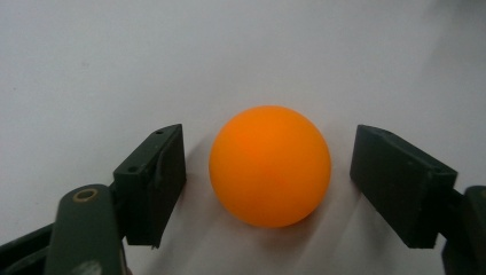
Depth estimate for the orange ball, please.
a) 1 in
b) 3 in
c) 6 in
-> b
